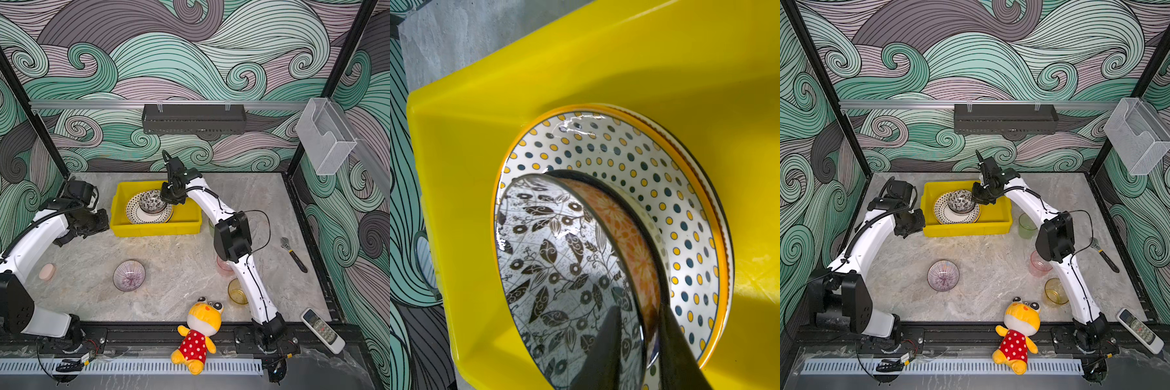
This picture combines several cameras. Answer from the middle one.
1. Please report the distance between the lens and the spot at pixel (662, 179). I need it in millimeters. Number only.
138
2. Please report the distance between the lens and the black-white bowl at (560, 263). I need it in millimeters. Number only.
162
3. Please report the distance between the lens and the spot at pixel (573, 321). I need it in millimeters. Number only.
148
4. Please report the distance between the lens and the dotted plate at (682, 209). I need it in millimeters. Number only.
131
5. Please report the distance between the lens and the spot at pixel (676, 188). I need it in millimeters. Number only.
129
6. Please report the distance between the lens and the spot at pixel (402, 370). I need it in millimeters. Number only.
566
